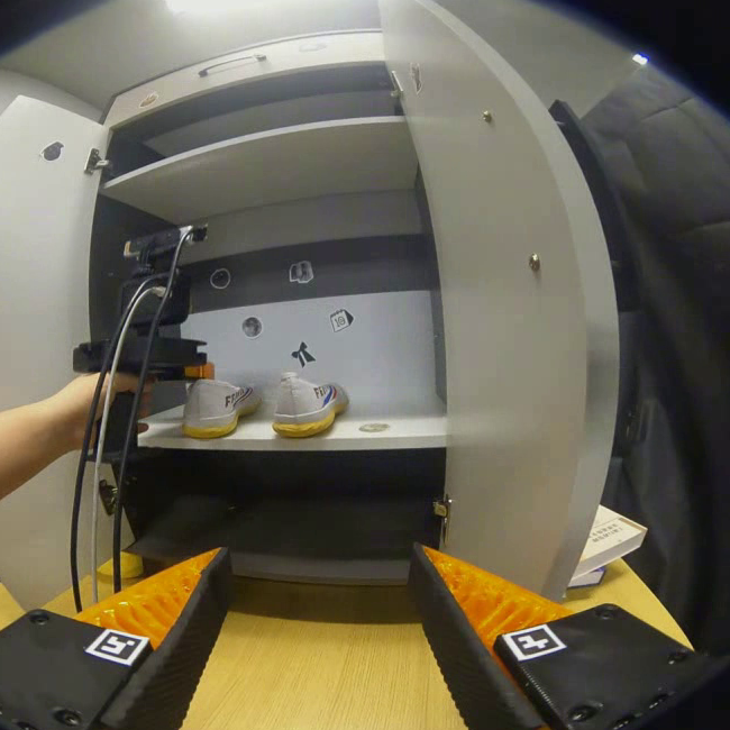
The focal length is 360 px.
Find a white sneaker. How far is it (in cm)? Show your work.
Location: (309, 402)
Edge pixels: (276, 401), (333, 417)
Size in the image = √((333 - 276)² + (417 - 401)²) = 59 px
Physical size ≈ 6.6 cm
Depth = focal length · physical size / size in the image = 360 · 6.6 / 59 = 40.3 cm
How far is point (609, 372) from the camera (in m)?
0.097
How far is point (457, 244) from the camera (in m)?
0.244
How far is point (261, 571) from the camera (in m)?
0.438
